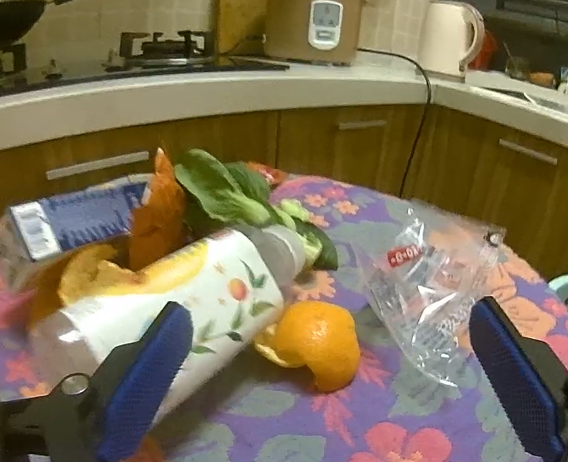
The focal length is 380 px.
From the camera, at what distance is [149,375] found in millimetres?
88

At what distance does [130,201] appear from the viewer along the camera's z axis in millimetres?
268

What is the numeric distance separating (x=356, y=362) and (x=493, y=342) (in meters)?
0.128

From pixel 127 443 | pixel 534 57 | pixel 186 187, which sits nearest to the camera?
pixel 127 443

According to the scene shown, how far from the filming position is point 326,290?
0.282 meters

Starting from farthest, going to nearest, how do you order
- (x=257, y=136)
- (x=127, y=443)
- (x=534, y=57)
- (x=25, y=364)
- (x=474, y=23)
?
1. (x=534, y=57)
2. (x=474, y=23)
3. (x=257, y=136)
4. (x=25, y=364)
5. (x=127, y=443)

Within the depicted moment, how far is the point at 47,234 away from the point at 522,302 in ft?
1.122

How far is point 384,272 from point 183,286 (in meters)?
0.128

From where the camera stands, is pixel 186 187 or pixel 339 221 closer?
pixel 186 187

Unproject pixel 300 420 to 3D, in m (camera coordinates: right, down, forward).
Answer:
(0.006, 0.101, 0.185)

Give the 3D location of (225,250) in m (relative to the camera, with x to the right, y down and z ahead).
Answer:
(-0.031, 0.010, 0.198)

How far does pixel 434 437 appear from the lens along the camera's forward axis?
170 millimetres

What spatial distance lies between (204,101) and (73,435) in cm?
48.9

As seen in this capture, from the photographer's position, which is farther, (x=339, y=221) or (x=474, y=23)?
(x=474, y=23)

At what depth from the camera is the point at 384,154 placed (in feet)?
2.622

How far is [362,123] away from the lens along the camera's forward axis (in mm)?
717

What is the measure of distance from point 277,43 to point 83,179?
2.101 ft

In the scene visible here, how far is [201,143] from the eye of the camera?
20.90 inches

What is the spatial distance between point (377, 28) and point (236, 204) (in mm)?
1254

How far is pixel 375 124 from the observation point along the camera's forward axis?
0.741 m

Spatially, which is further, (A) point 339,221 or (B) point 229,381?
(A) point 339,221

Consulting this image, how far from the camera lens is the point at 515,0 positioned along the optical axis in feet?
3.374

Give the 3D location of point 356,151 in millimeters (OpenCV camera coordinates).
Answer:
(145, -159, 747)
